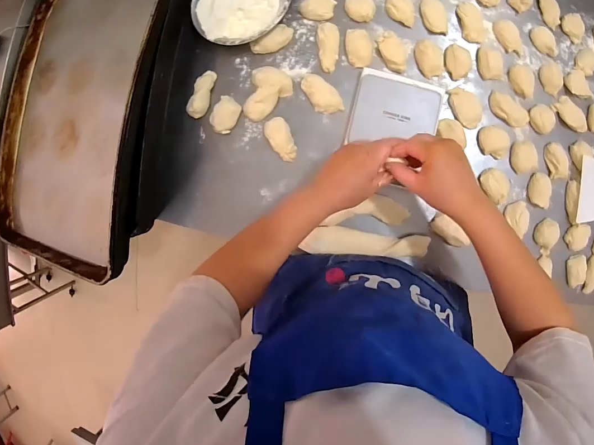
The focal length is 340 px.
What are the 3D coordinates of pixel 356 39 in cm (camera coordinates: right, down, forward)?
(9.7, -31.5, 52.5)

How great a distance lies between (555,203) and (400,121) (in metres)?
0.35

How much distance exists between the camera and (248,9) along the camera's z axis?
53.6 cm

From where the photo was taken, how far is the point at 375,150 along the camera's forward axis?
0.43 metres

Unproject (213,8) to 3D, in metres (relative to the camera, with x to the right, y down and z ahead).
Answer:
(-0.166, -0.387, 0.529)

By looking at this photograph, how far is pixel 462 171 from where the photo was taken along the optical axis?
0.36 metres

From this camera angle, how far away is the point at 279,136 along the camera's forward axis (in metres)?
0.57

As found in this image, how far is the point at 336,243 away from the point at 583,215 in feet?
1.59

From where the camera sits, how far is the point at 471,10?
0.47 metres

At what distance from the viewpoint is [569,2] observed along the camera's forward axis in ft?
1.38

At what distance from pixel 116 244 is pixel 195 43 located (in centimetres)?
39.7

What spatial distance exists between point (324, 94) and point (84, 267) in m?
0.53

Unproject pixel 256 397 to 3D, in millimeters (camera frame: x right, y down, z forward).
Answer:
(-32, 125, 222)

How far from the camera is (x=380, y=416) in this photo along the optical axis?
0.20 metres

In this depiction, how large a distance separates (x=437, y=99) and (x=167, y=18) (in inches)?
19.55

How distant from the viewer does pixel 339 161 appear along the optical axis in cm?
45.7

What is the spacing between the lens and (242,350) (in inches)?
11.98
